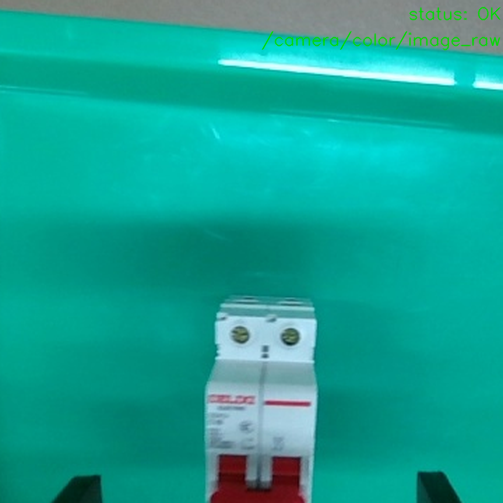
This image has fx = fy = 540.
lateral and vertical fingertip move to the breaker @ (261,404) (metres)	right by 0.00; up by 0.02
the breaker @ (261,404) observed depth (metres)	0.18
